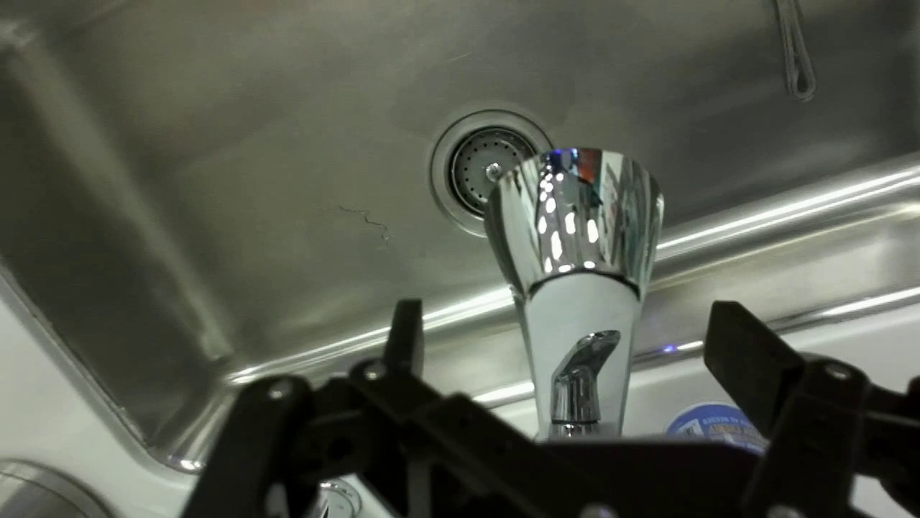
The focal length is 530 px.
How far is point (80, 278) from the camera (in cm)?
46.4
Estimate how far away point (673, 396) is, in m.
0.380
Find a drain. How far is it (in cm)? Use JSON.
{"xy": [493, 139], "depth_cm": 46.4}
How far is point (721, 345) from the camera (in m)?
0.151
